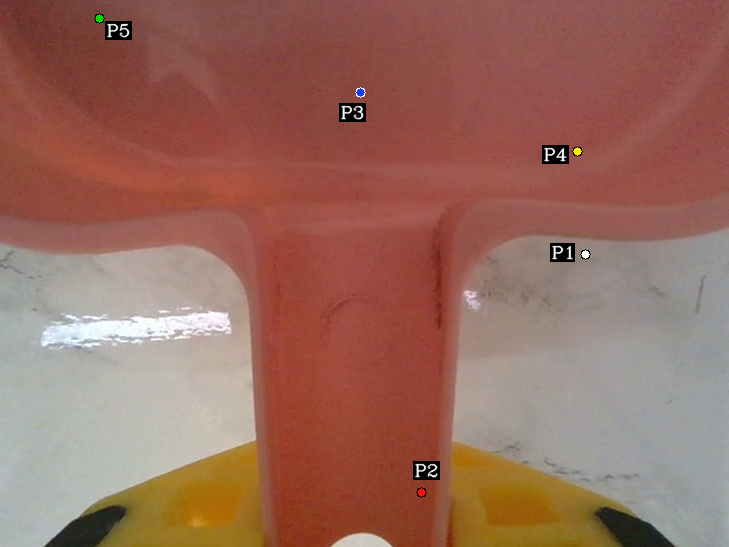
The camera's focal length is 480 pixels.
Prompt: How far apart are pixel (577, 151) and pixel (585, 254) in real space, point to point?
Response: The distance is about 0.023 meters.

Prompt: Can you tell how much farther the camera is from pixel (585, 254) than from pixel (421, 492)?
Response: My estimate is 0.039 meters.

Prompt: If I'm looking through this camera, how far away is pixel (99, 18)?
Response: Pixel (99, 18) sits about 0.079 meters away.

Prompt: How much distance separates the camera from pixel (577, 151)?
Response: I'd estimate 0.096 meters.

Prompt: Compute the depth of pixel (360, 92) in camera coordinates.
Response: I'd say 0.088 meters.

